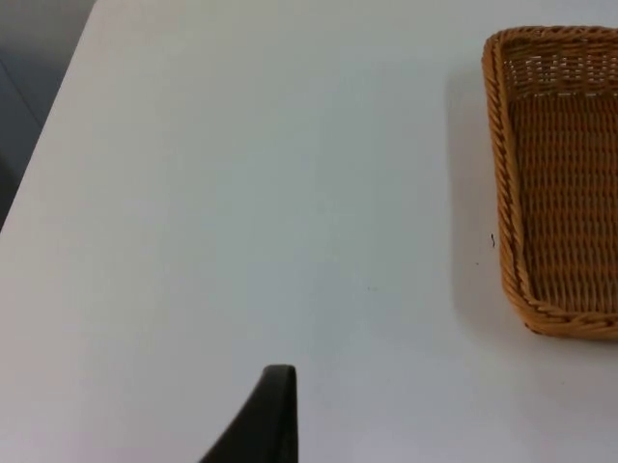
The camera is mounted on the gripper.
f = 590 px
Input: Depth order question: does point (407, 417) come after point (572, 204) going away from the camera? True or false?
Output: false
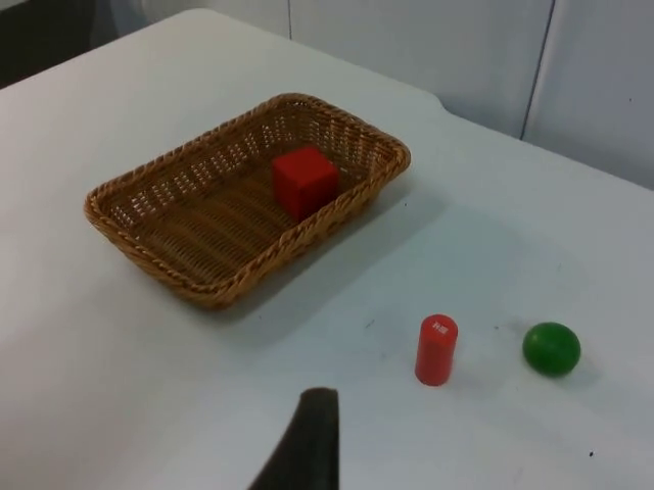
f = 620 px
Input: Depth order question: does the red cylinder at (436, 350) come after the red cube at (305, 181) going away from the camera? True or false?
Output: false
